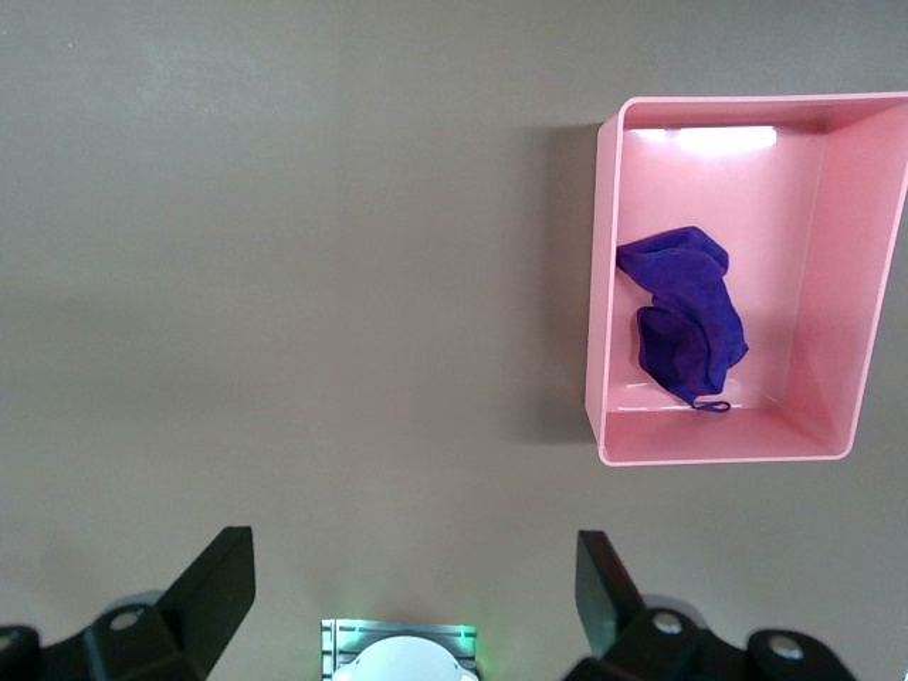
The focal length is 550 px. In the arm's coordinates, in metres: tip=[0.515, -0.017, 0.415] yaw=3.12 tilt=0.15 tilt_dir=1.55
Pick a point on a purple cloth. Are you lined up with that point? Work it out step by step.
Purple cloth: pixel (691, 332)
Spot straight below the gripper: (442, 293)
Error right in the image: about 0.237 m
Error up in the image: about -0.030 m
Image right, in the arm's axes = (cos(yaw), sin(yaw)) = (cos(3.12), sin(3.12)) = (-1.000, 0.022)
Image up, in the arm's axes = (-sin(yaw), cos(yaw)) = (-0.022, -1.000)
Move = error right * image right + error up * image up = 0.237 * (-1.000, 0.022) + (-0.030) * (-0.022, -1.000) = (-0.236, 0.035) m
Target = tip + move = (0.515, -0.017) + (-0.236, 0.035) = (0.279, 0.018) m
Length of the move = sqrt((-0.236)^2 + 0.035^2) = 0.239 m
Lined up (within 0.02 m)? 0.239 >= 0.02, so no
